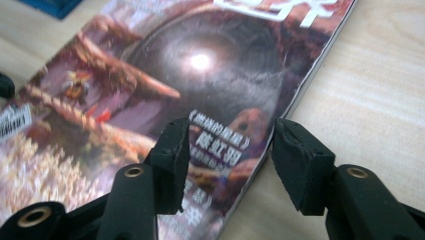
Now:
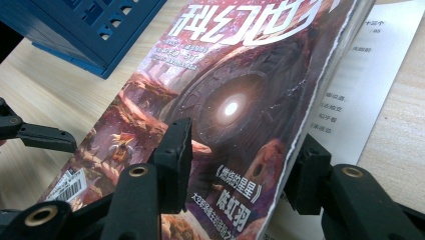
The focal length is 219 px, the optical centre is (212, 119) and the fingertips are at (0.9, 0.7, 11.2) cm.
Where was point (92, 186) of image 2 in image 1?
[39, 120]
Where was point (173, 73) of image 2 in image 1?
[139, 17]
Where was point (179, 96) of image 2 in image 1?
[144, 39]
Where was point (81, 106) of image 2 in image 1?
[29, 45]
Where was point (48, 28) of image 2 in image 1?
out of view
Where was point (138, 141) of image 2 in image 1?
[96, 78]
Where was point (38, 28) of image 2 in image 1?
out of view
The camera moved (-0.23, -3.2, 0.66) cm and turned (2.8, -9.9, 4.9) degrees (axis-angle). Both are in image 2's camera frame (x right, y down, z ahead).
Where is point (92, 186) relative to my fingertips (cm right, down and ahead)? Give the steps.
Same point in image 1: (39, 120)
Lens distortion: small
Without the rotation = (39, 120) rotated by (-2.8, 9.9, -4.9) degrees = (94, 142)
Parallax in y = 142 - 186 = -44 px
Pixels from centre = 142 - 119 = 23 px
Depth = (focal length * move down - pixels from centre * move ahead) / parallax = (219 * (-3.2) - 23 * 0.66) / (-44) = (-700.8 - 15.18) / (-44) = -715.98 / (-44) = 16.3 cm
Right of the camera = (x - centre x) * depth / focal length = (92 - 212) * 16.3 / 219 = -8.9 cm
Down from the camera = (y - centre y) * depth / focal length = (186 - 119) * 16.3 / 219 = 5.0 cm
Offset = (right, down, depth) - fingertips = (-8.9, 5.0, 16.3) - (0.9, 0.7, 11.2) = (-9.8, 4.3, 5.1) cm
Is that point where the fingertips would close? no
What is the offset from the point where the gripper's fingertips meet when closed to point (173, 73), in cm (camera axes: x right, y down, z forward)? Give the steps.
Same point in image 1: (139, 17)
Lens distortion: small
Without the rotation = (139, 17) rotated by (-2.8, 9.9, -4.9) degrees = (173, 38)
Parallax in y = 38 - 73 = -35 px
Pixels from centre = 38 - 119 = -81 px
Depth = (focal length * move down - pixels from centre * move ahead) / parallax = (219 * (-3.2) - (-81) * 0.66) / (-35) = (-700.8 - (-53.46)) / (-35) = -647.34 / (-35) = 18.5 cm
Right of the camera = (x - centre x) * depth / focal length = (173 - 212) * 18.5 / 219 = -3.3 cm
Down from the camera = (y - centre y) * depth / focal length = (73 - 119) * 18.5 / 219 = -3.9 cm
Offset = (right, down, depth) - fingertips = (-3.3, -3.9, 18.5) - (0.9, 0.7, 11.2) = (-4.2, -4.6, 7.3) cm
Is that point where the fingertips would close? no
